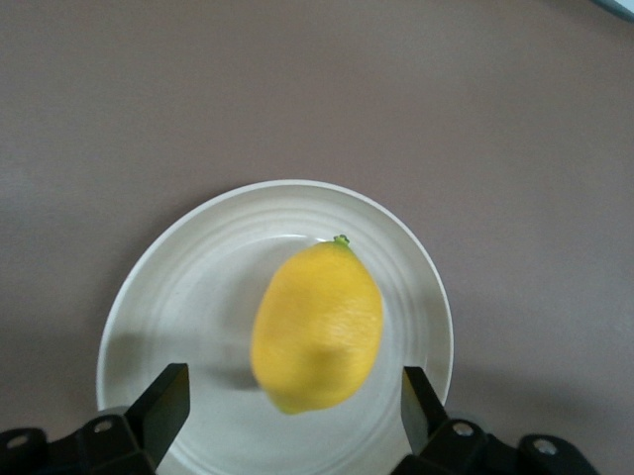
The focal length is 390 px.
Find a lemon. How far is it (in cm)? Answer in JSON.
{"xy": [318, 327], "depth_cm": 15.9}
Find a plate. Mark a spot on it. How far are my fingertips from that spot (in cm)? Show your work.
Where the fingertips would meet: at (296, 386), depth ≈ 16.4 cm
Plate: at (188, 301), depth ≈ 20.0 cm
Forward = object depth - fingertip depth = 20.0 - 16.4 = 3.6 cm
Right of the fingertips ≈ -5.8 cm
Down from the fingertips ≈ -3.1 cm
Distance = √(forward² + right² + down²) = √(3.6² + (-5.8)² + (-3.1)²) = 7.5 cm
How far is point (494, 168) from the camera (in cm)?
28.2
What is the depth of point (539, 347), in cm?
29.4
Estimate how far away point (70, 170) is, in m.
0.191
